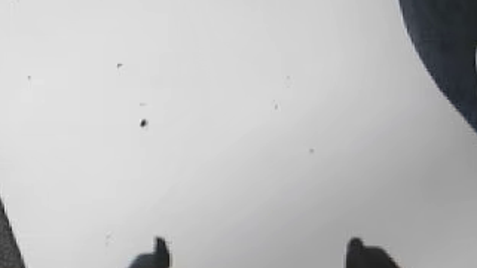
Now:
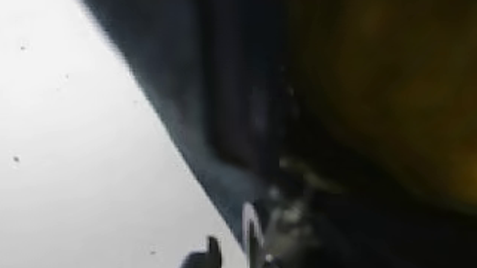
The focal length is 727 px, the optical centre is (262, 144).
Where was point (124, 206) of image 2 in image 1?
[391, 148]
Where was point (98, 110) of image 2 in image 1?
[349, 92]
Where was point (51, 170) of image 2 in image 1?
[331, 140]
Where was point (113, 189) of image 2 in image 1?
[380, 140]
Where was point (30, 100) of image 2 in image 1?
[299, 100]
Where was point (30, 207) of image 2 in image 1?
[325, 168]
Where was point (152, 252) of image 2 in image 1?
[424, 173]
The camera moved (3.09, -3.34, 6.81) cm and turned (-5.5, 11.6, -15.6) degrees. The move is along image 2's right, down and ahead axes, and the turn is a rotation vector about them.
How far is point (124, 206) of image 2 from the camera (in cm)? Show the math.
In image 1: (391, 148)
Lens distortion: small
Corrected for the turn = (391, 148) rotated by (5.5, -11.6, 15.6) degrees = (248, 93)
Shift in x = 248 - 124 = 124 px
Pixels from centre = 248 - 262 = -14 px
Depth = (focal length * move right - pixels from centre * move ahead) / shift = (727 * 3.09 - (-14) * 6.81) / 124 = (2246.43 - (-95.34)) / 124 = 2341.77 / 124 = 18.9 cm
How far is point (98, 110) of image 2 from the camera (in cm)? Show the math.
In image 1: (349, 92)
Lens distortion: small
Corrected for the turn = (349, 92) rotated by (5.5, -11.6, 15.6) degrees = (223, 28)
Shift in x = 223 - 98 = 125 px
Pixels from centre = 223 - 262 = -39 px
Depth = (focal length * move right - pixels from centre * move ahead) / shift = (727 * 3.09 - (-39) * 6.81) / 125 = (2246.43 - (-265.59)) / 125 = 2512.02 / 125 = 20.1 cm
